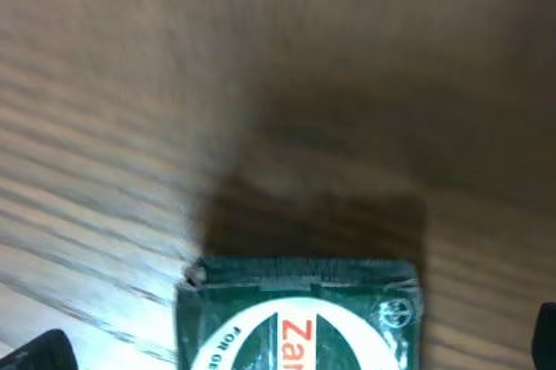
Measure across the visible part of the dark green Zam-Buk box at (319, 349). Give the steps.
Real size: about 6.0 cm
Edges: (179, 349), (418, 349)
Size in the image = 418 - 179 = 239 px
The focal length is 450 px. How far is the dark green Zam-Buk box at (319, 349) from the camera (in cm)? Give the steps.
Depth = focal length * real size / size in the image = 450 * 6.0 / 239 = 11.3 cm
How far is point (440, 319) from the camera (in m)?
0.14
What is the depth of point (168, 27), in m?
0.13
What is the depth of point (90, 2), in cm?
13.2
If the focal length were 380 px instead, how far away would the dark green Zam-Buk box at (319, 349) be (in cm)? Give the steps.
Depth = focal length * real size / size in the image = 380 * 6.0 / 239 = 9.5 cm
